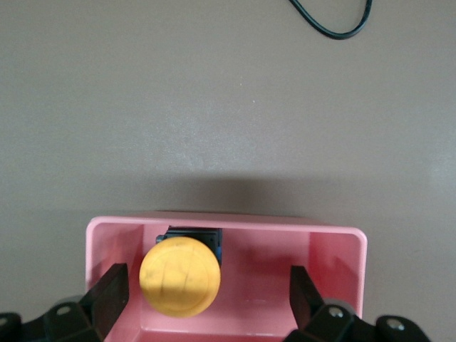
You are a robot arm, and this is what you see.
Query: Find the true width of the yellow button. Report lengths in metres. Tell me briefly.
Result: Just about 0.038 m.
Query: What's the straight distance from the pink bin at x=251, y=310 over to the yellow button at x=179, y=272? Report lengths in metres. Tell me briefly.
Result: It's about 0.108 m.
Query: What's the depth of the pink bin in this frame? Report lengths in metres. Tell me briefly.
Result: Looks like 0.209 m.
